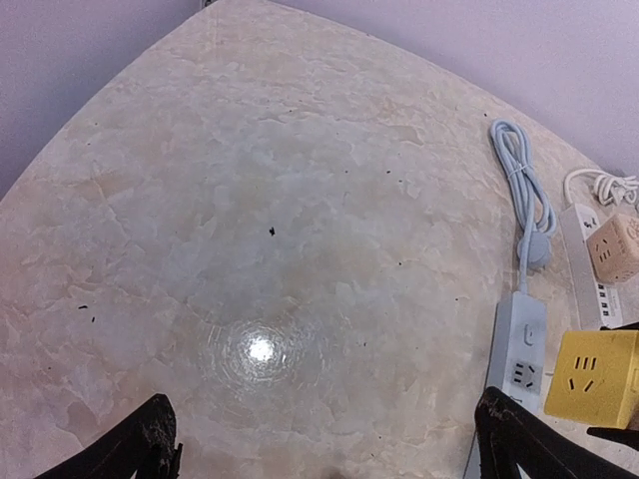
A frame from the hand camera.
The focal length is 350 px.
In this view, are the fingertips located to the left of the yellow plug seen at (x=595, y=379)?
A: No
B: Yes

B

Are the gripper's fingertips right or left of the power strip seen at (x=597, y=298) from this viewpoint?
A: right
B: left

B

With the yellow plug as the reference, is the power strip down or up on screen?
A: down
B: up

B

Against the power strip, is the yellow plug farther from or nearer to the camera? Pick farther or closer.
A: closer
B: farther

A

